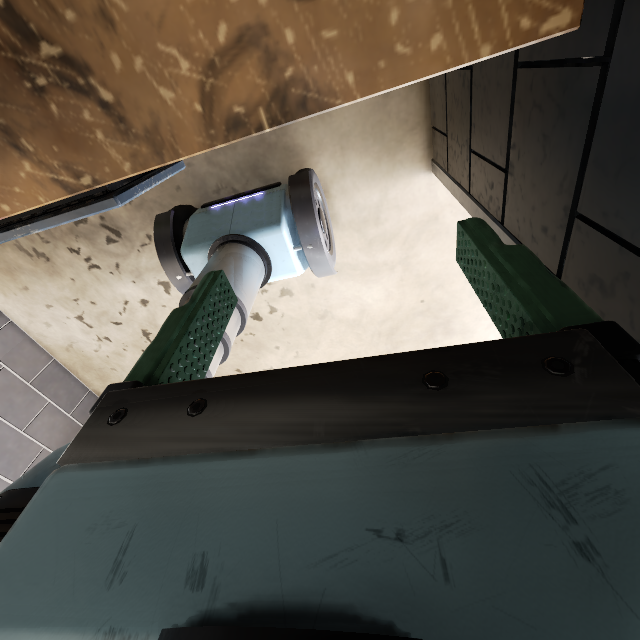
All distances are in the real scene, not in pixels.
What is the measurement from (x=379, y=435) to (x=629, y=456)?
33mm

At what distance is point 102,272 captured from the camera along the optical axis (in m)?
1.444

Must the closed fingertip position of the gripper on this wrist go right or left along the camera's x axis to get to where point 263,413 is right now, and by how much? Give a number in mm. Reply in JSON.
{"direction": "left", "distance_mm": 19}

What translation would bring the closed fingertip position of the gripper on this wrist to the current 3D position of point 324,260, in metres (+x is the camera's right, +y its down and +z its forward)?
(0.006, -0.156, 0.799)

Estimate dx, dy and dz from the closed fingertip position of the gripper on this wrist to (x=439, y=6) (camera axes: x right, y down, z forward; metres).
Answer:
(0.087, -0.222, 0.095)

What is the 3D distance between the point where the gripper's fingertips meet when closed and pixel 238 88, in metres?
0.246

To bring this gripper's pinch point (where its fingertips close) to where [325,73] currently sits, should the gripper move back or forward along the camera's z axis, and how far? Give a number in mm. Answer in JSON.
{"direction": "forward", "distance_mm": 125}

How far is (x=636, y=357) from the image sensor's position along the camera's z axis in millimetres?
66

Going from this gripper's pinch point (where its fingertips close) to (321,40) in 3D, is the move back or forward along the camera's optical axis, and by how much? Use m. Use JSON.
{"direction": "forward", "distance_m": 0.112}

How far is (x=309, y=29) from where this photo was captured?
25.8cm

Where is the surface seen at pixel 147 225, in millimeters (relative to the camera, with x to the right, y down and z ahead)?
(-719, -394, 1283)

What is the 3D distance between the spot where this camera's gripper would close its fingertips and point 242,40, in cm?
25.3

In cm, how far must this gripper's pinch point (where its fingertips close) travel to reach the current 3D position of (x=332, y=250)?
99.7

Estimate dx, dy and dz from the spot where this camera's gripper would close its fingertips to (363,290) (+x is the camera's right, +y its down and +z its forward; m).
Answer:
(0.193, -0.109, 1.269)

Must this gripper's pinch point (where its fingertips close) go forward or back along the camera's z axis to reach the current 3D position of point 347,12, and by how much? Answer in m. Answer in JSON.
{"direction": "forward", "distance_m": 0.100}

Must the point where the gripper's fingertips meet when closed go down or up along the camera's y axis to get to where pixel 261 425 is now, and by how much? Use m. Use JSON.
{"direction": "down", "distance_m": 0.048}

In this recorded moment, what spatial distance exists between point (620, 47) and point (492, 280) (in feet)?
1.188

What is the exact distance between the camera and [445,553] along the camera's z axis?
3.8cm

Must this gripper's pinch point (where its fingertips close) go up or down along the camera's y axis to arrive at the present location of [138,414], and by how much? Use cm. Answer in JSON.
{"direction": "down", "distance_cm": 4.9}

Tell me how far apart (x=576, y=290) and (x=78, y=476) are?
0.521 m
